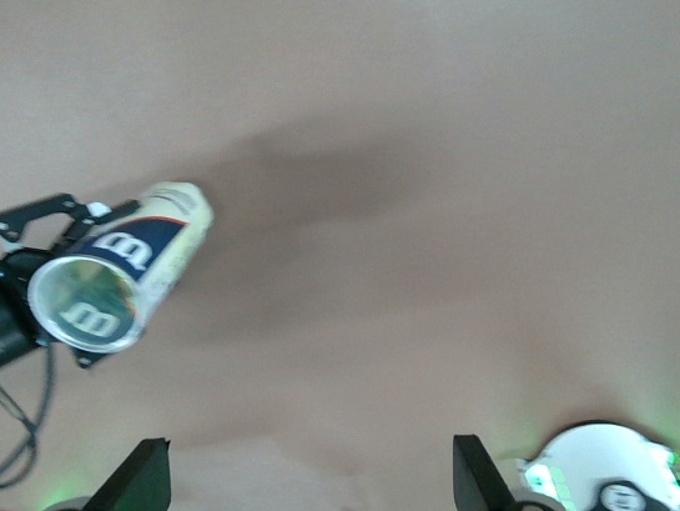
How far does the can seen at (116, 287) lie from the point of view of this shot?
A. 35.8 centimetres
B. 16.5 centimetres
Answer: A.
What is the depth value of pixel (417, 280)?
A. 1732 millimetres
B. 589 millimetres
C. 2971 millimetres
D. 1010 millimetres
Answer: B.
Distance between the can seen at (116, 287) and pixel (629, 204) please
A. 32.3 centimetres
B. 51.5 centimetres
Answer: B.
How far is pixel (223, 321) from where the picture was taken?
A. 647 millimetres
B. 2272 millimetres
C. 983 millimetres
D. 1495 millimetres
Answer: A.
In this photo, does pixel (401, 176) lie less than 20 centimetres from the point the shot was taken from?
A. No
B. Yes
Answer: A.
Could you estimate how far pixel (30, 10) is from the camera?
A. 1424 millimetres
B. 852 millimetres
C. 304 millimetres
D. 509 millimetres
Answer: D.
